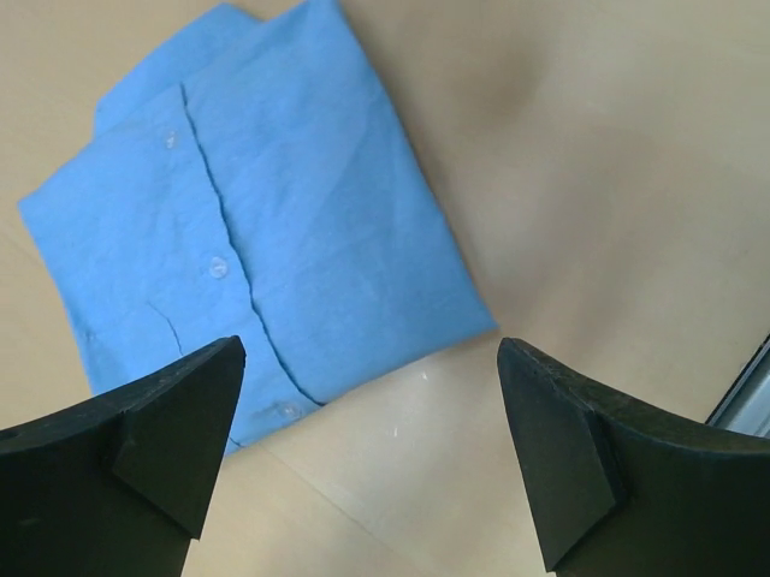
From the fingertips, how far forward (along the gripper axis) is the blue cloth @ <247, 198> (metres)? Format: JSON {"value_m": 0.127}
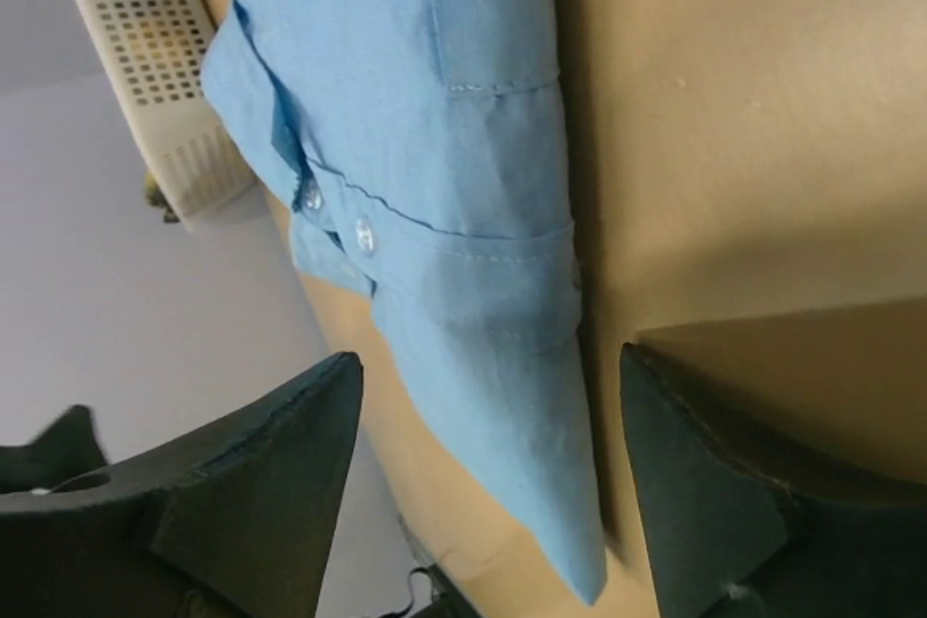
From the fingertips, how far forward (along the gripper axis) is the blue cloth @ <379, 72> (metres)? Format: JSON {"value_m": 0.047}
